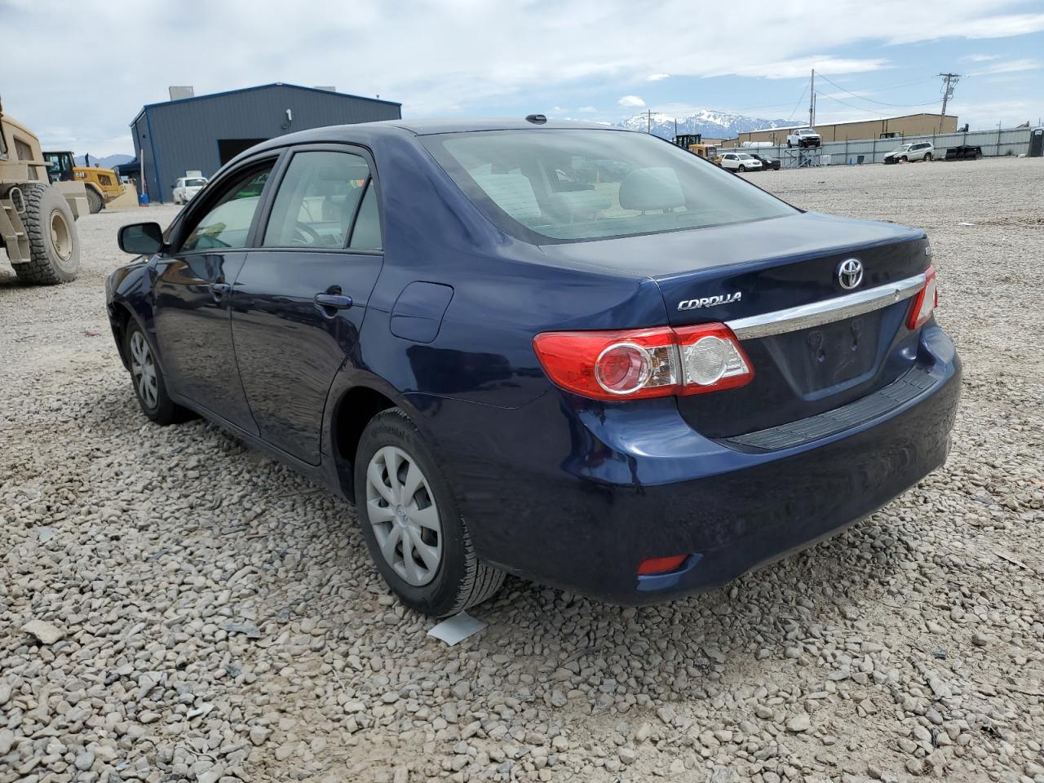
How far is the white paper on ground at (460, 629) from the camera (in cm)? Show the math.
Endpoints: (427, 634), (485, 625)
Real span ≈ 19.4 cm
Span in pixels = √((485 − 427)² + (634 − 625)²) = 59 px
Focal length ≈ 840 px
Distance = focal length × real span ÷ span in pixels = 840 × 19.4 ÷ 59 = 276.2 cm
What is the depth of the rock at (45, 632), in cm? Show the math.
Endpoints: (28, 621), (57, 641)
Real span ≈ 12.0 cm
Span in pixels = √((57 − 28)² + (641 − 621)²) = 35 px
Distance = focal length × real span ÷ span in pixels = 840 × 12.0 ÷ 35 = 288.0 cm
